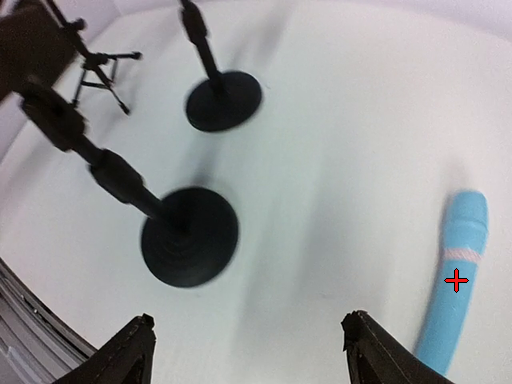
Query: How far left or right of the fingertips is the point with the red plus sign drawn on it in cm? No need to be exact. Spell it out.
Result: right: eighteen centimetres
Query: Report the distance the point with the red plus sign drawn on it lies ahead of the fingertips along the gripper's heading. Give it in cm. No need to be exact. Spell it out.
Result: six centimetres
